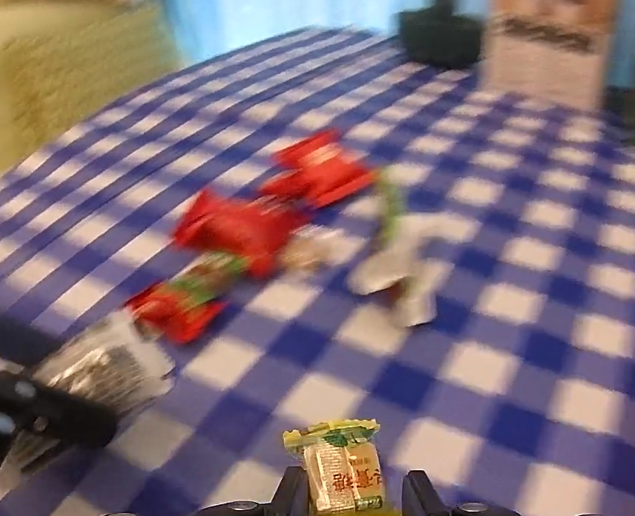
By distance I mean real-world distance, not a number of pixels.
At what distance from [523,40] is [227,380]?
1.626 feet

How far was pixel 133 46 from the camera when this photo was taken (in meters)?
1.26

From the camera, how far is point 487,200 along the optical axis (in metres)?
0.38

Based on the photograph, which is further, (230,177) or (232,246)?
(230,177)

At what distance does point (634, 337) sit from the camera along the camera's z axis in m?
0.26

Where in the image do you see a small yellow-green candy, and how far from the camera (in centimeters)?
[345, 478], 13.0 centimeters

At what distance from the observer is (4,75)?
116.2 centimetres

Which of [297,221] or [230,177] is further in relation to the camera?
[230,177]

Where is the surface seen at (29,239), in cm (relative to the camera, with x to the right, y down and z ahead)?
(-21.0, -2.1, 36.8)

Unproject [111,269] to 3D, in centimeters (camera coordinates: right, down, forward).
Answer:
(-12.8, 0.4, 33.0)

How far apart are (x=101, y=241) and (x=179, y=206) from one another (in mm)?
62

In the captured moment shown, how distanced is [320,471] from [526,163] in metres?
0.36

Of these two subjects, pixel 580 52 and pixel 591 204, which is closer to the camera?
pixel 591 204

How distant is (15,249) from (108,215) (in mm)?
74

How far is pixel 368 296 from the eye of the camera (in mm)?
296

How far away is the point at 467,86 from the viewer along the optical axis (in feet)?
1.93

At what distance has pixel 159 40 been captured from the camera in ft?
4.32

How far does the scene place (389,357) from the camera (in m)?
0.26
